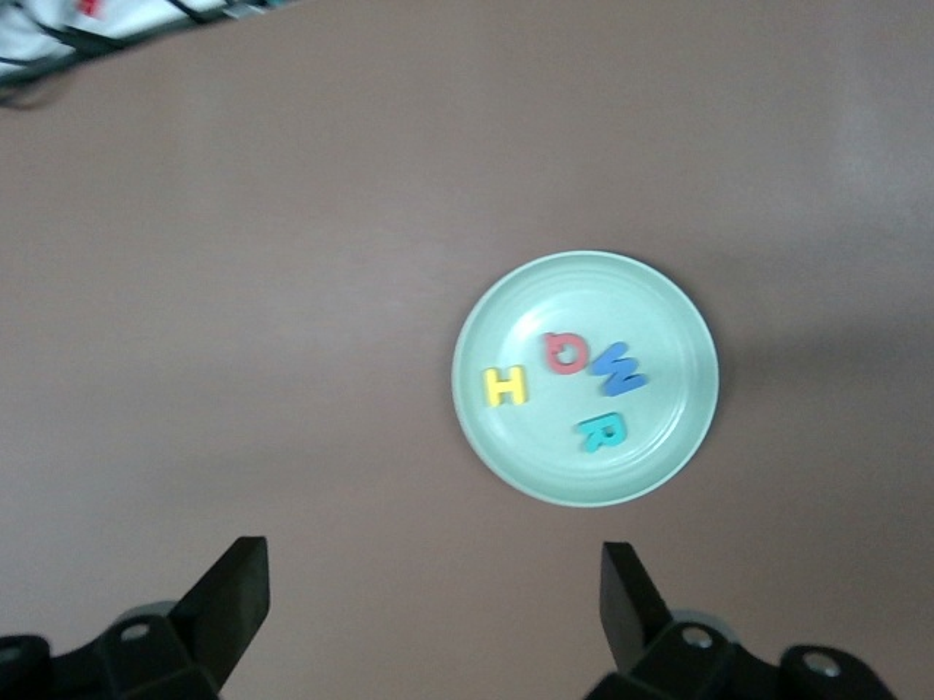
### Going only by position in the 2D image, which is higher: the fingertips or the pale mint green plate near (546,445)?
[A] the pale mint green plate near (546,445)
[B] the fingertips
A

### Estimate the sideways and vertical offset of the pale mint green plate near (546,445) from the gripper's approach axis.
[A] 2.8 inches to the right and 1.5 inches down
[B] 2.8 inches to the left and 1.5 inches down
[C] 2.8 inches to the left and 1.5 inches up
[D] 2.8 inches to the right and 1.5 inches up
A

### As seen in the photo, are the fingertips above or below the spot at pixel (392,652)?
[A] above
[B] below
A

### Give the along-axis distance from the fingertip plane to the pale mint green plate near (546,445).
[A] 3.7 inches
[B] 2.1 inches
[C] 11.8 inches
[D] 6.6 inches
C

